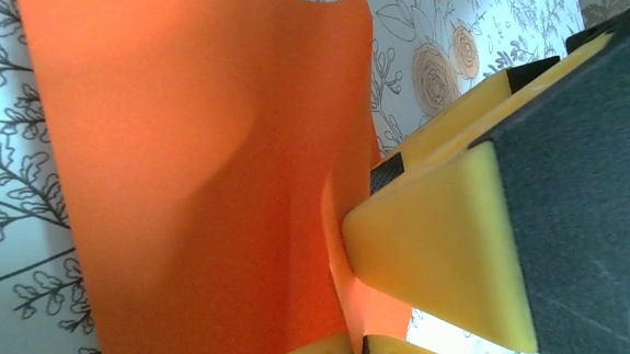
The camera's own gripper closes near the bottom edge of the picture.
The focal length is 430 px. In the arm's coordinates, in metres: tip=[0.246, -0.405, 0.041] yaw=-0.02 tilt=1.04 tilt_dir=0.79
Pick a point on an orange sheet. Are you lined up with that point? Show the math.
Orange sheet: at (205, 96)
Going straight down, the gripper lands at: (362, 353)
Offset right in the image ≈ -0.030 m
Offset up in the image ≈ 0.056 m
Image right, in the arm's axes = (cos(yaw), sin(yaw)) = (cos(-0.02), sin(-0.02)) = (1.000, -0.020)
Image up, in the arm's axes = (-sin(yaw), cos(yaw)) = (0.020, 1.000)
Move = offset right × image right + offset up × image up = -0.030 × (1.000, -0.020) + 0.056 × (0.020, 1.000) = (-0.029, 0.057) m
Target = tip + move = (0.246, -0.405) + (-0.029, 0.057) = (0.217, -0.348) m
Distance to move = √((-0.029)² + 0.057²) = 0.064 m
Lined up (within 0.02 m)? 0.064 ≥ 0.02, so no
